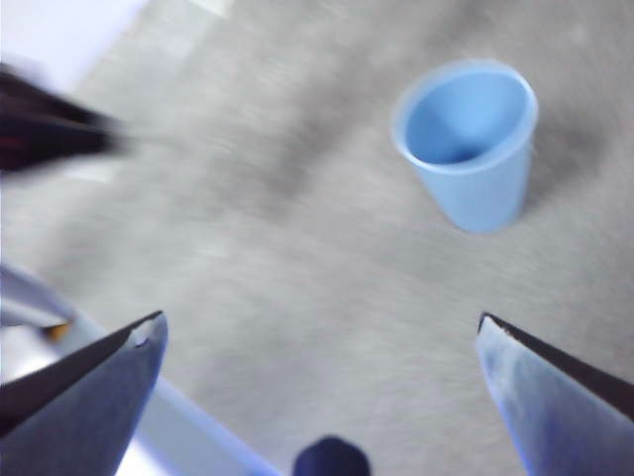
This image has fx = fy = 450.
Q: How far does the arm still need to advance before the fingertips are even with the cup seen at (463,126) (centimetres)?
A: 22.0
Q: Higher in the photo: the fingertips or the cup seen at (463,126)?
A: the cup seen at (463,126)
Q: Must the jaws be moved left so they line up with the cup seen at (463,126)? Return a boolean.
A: false
